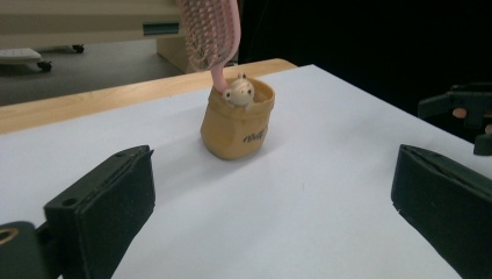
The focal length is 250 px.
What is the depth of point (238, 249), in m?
0.222
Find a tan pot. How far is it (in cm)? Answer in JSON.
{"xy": [234, 126], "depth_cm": 27.8}
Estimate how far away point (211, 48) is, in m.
0.231
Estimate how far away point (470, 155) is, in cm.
42.4
